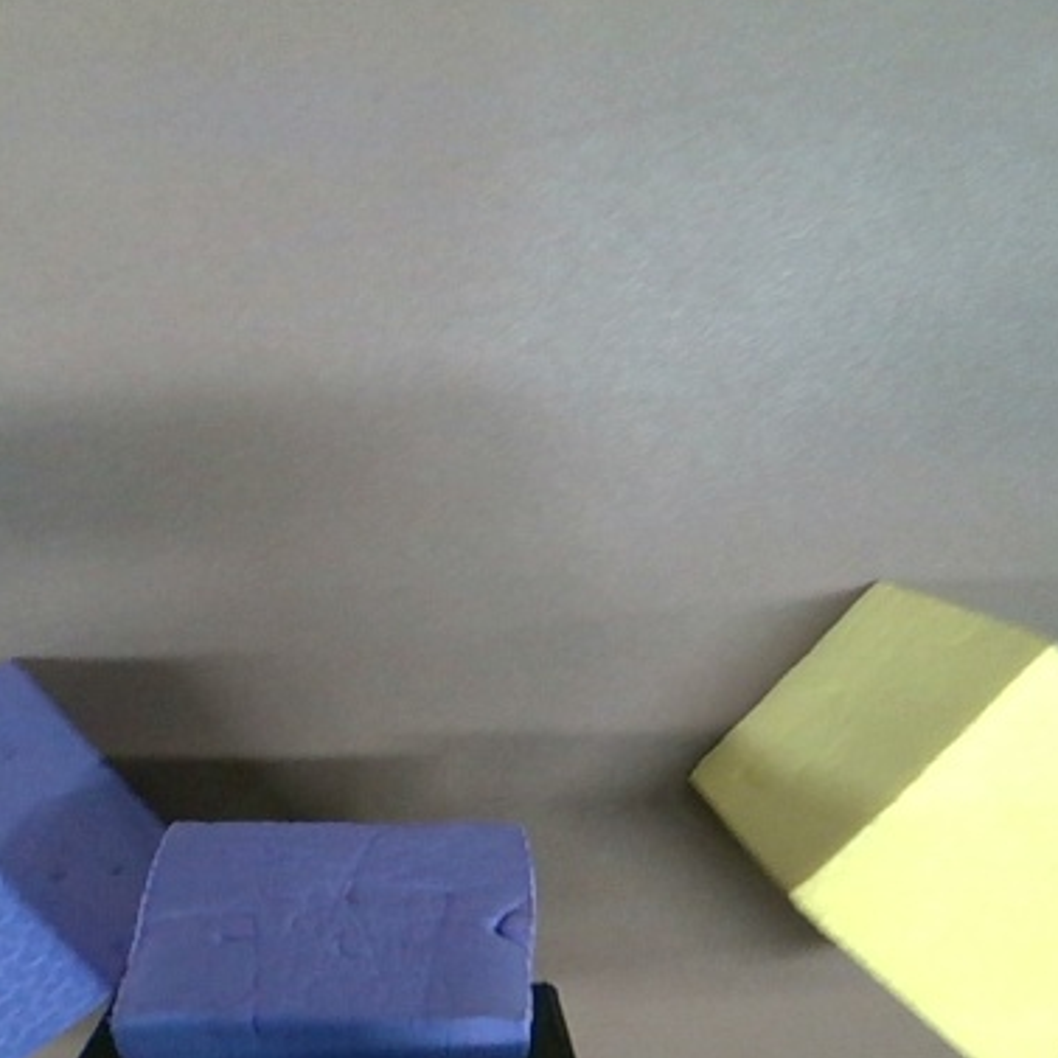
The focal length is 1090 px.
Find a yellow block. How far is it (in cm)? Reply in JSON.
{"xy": [958, 804], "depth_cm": 17.3}
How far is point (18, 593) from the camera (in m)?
0.235
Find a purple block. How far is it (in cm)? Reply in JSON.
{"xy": [324, 1011], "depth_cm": 13.4}
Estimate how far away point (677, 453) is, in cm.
22.6
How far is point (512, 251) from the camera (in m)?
0.217
